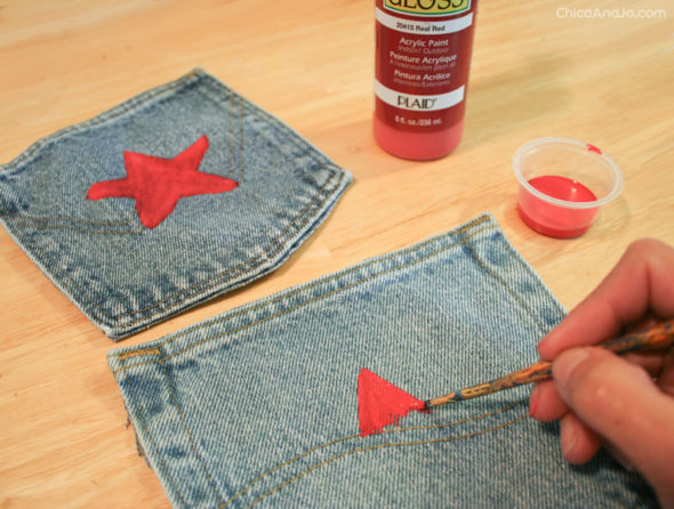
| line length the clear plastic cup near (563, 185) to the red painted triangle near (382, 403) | 13.5 cm |
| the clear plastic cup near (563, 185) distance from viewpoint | 34.8 cm |
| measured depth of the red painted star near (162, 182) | 35.3 cm |
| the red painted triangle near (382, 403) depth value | 27.9 cm |
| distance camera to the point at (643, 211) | 34.0 cm |
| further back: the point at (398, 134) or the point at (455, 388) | the point at (398, 134) |
